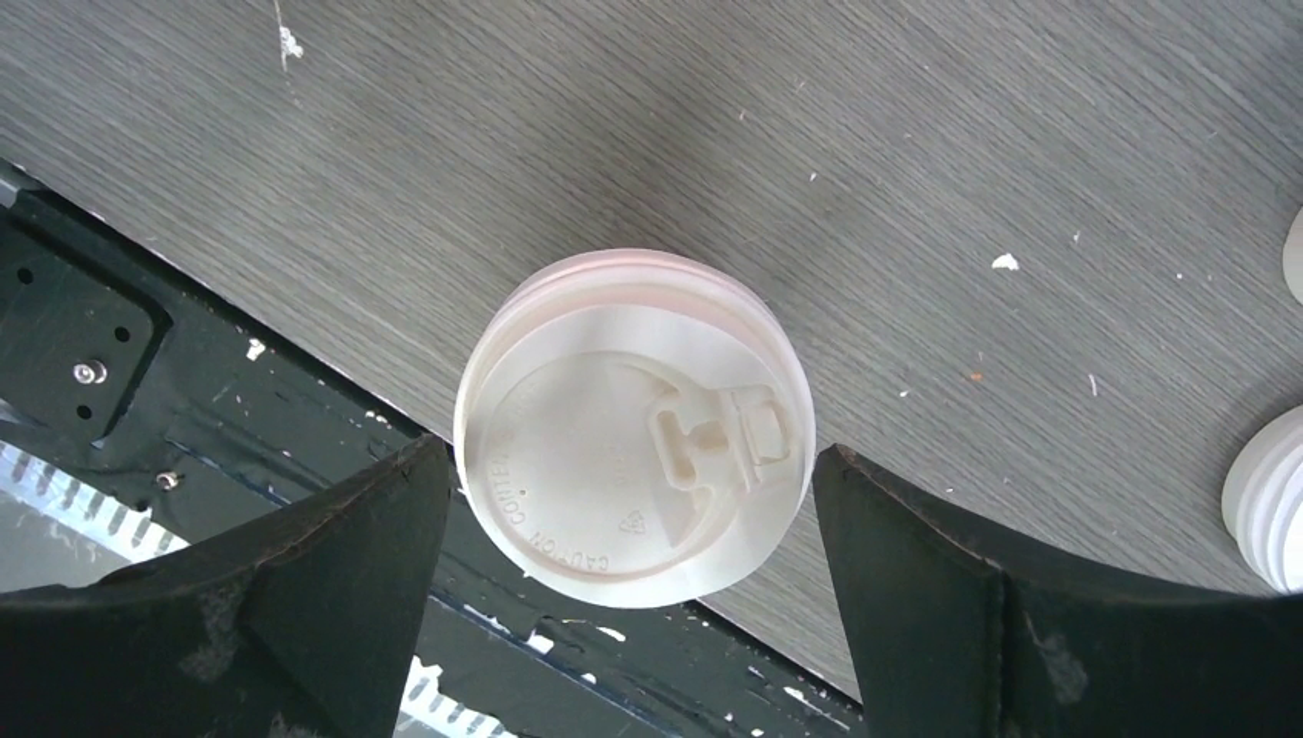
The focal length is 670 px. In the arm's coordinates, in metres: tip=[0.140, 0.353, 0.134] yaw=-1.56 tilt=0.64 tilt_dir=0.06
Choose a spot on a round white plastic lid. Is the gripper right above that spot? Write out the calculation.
Round white plastic lid: at (635, 418)
Spot straight below the gripper: (630, 458)
Error right in the picture ≈ 0.001 m
Error up in the picture ≈ 0.010 m
Picture right, in the arm's axes = (cos(yaw), sin(yaw)) = (cos(-1.56), sin(-1.56)) = (0.011, -1.000)
Picture up, in the arm's axes = (-sin(yaw), cos(yaw)) = (1.000, 0.011)
Move = error right × picture right + error up × picture up = 0.001 × (0.011, -1.000) + 0.010 × (1.000, 0.011) = (0.010, -0.001) m
Goal = tip + move = (0.140, 0.353) + (0.010, -0.001) = (0.150, 0.352) m
Distance to move = √(0.010² + (-0.001)²) = 0.010 m
Lined up (within 0.02 m)? 0.010 < 0.02, so yes
